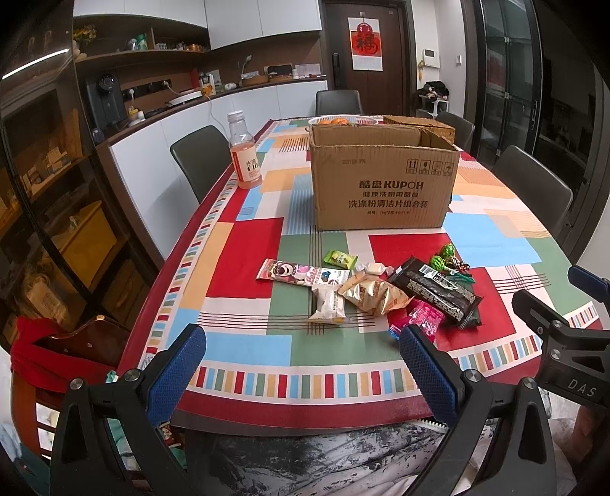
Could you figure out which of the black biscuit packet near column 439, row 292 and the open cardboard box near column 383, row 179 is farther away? the open cardboard box
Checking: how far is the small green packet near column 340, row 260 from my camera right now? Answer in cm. 32.5 cm
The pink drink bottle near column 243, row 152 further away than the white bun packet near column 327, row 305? yes
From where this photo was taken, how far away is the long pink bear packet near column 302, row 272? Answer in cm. 31.8 cm
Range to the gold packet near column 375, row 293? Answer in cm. 25.2 cm
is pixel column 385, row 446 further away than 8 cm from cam yes
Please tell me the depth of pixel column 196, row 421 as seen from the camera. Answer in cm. 19.1 cm
